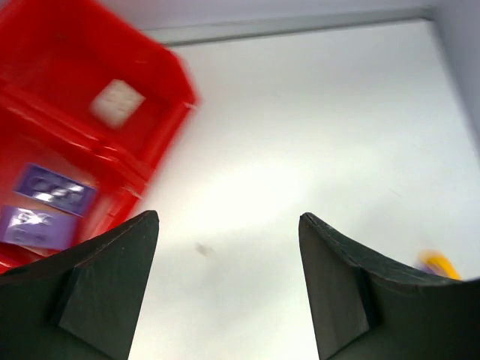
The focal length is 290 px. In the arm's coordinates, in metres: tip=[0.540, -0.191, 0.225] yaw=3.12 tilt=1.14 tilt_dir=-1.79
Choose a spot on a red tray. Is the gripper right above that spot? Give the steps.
Red tray: at (64, 48)
Spot straight below the gripper: (161, 235)
Error right in the image: about -0.119 m
Error up in the image: about 0.192 m
Image right, in the arm's axes = (cos(yaw), sin(yaw)) = (cos(3.12), sin(3.12)) = (-1.000, 0.022)
Image up, in the arm's axes = (-sin(yaw), cos(yaw)) = (-0.022, -1.000)
Move = error right * image right + error up * image up = -0.119 * (-1.000, 0.022) + 0.192 * (-0.022, -1.000) = (0.115, -0.195) m
Goal = tip + move = (0.540, -0.191) + (0.115, -0.195) = (0.655, -0.386) m
Distance to move = sqrt(0.115^2 + (-0.195)^2) = 0.226 m
Lined up (within 0.02 m)? 0.226 >= 0.02, so no
